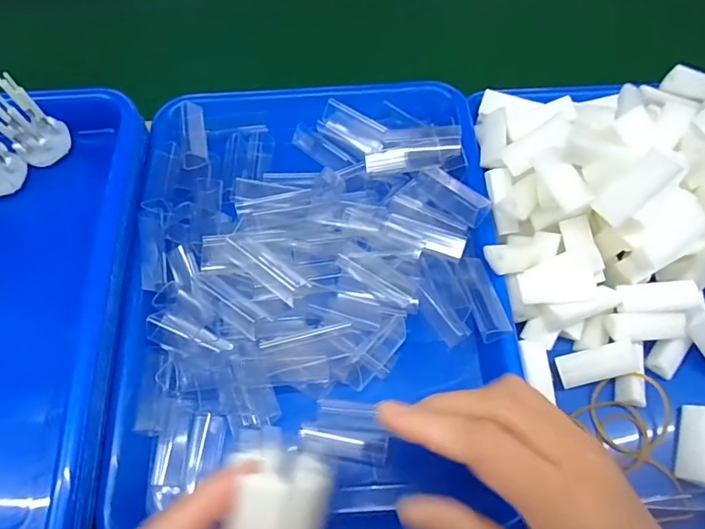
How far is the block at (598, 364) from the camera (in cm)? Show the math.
Opposite edges: (558, 374), (641, 353)
True size ~ 5.4 cm
Size in pixels = sqrt((641 - 558)**2 + (374 - 353)**2) = 86 px
Focal length ~ 500 px
Distance = focal length * true size / size in pixels = 500 * 5.4 / 86 = 31.4 cm
